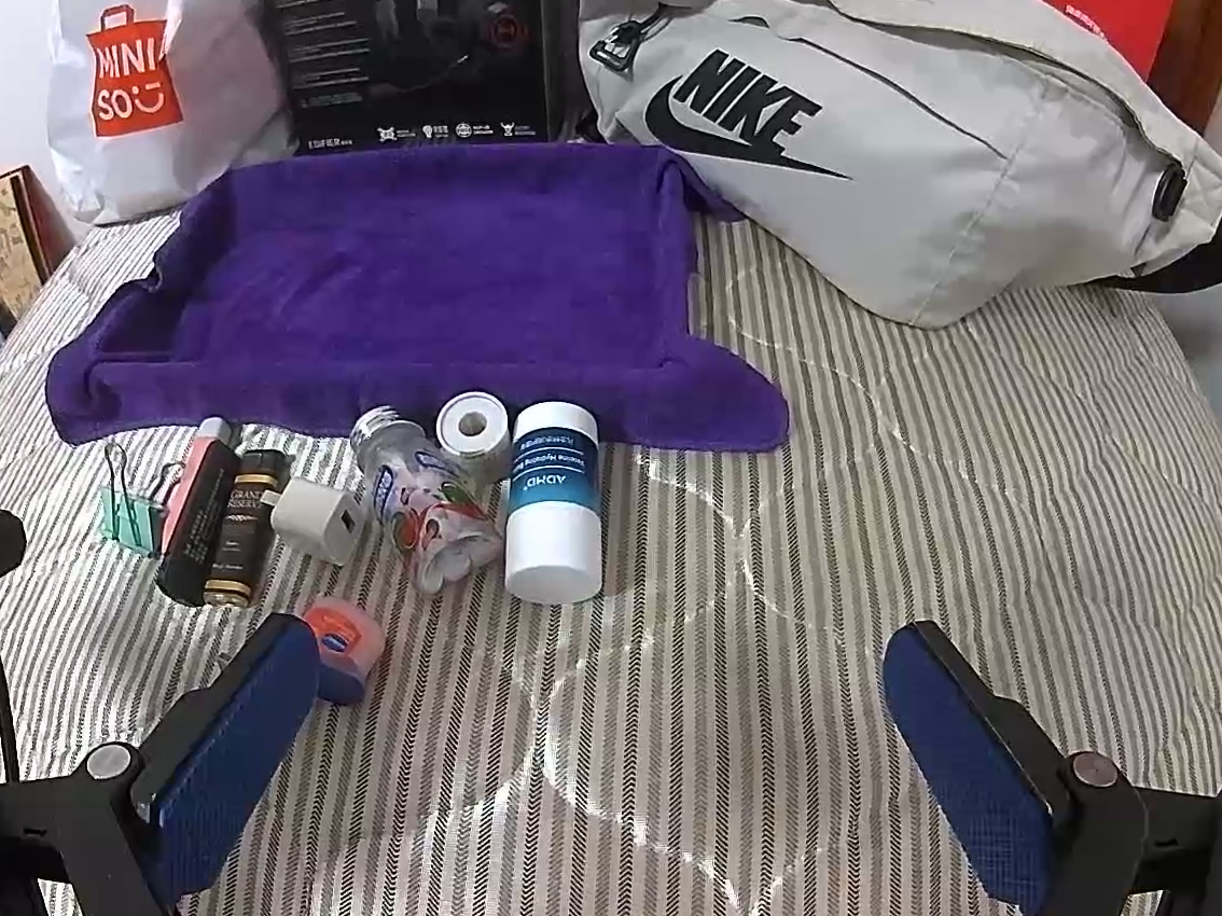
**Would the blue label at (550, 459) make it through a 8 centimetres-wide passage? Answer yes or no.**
yes

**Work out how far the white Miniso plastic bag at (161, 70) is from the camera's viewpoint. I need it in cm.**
around 33.8 centimetres

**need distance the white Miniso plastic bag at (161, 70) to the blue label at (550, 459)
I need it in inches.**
around 15.8 inches

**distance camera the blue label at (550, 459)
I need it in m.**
around 0.254 metres

